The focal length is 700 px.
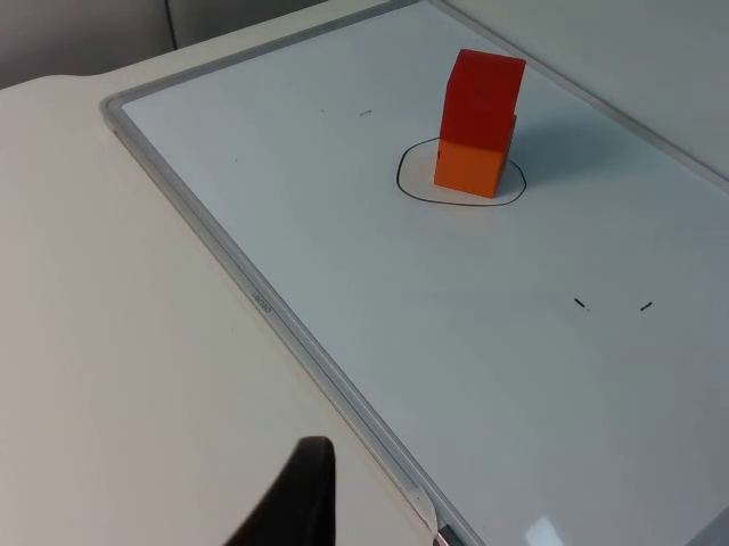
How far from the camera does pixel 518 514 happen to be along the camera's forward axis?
0.394 meters

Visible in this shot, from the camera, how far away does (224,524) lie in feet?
1.275

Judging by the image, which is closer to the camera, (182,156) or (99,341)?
(99,341)

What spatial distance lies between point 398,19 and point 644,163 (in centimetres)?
31.5

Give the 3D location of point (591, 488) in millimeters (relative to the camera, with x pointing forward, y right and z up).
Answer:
(405, 128, -117)

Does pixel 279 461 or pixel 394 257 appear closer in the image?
pixel 279 461

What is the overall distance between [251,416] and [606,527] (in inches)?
8.49

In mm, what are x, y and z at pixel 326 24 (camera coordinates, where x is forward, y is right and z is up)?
(747, -45, 278)

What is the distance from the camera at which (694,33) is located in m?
0.575

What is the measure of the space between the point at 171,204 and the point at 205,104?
0.442ft

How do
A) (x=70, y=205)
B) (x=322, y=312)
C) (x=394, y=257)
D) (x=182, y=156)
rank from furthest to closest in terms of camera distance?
(x=182, y=156)
(x=70, y=205)
(x=394, y=257)
(x=322, y=312)

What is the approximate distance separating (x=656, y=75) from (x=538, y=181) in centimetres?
15.4

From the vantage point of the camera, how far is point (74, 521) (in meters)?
0.389

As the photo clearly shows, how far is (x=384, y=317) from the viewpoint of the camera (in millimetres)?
484

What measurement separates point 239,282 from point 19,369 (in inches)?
5.97

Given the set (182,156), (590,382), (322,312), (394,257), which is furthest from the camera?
(182,156)

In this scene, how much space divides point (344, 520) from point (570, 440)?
144mm

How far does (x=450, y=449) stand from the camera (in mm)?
419

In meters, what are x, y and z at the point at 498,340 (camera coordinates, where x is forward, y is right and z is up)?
(0.472, 0.088, -0.037)

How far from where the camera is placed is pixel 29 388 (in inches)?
17.51

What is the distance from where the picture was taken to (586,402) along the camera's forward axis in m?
0.442

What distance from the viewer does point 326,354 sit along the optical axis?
0.464m
